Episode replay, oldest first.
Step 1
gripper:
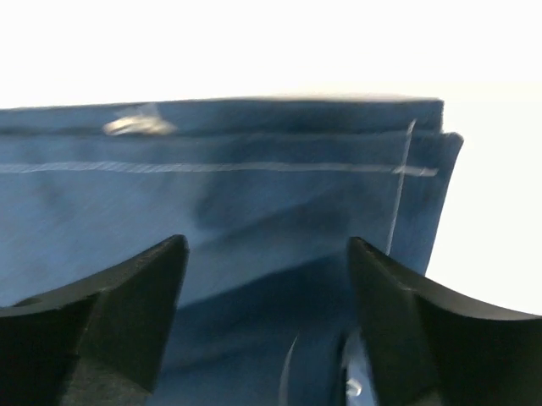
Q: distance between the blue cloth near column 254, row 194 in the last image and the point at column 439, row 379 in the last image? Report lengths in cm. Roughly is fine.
10
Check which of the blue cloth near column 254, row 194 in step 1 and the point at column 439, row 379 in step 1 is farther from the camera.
blue cloth near column 254, row 194 in step 1
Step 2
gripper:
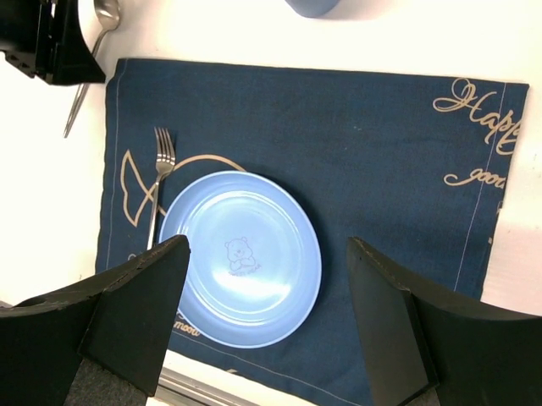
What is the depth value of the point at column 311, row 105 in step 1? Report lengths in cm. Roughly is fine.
12
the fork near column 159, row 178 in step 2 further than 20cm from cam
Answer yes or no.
Yes
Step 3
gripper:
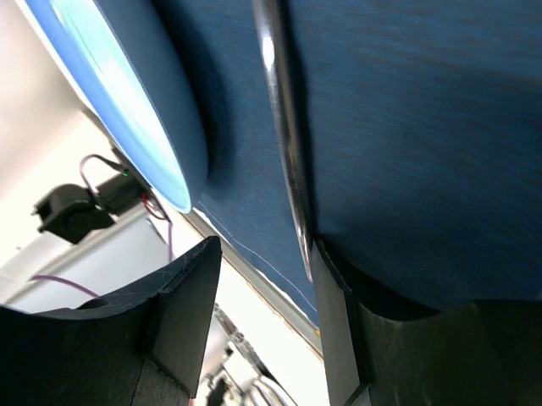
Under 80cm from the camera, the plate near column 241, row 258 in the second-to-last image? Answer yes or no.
Yes
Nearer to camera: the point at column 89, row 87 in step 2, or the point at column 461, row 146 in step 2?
point at column 461, row 146 in step 2
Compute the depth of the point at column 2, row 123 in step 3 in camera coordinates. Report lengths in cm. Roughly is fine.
64
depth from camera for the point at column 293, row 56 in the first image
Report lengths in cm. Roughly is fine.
12
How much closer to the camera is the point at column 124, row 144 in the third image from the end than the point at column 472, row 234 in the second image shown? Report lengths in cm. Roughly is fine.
17
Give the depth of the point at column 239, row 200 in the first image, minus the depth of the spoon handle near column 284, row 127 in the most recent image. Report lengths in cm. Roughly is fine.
5
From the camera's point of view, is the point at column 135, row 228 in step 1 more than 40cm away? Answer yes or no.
No
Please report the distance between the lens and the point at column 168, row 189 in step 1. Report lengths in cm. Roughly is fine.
15
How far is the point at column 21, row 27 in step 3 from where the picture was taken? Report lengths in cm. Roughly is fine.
60
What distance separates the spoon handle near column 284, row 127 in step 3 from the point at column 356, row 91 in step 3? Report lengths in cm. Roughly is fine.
3
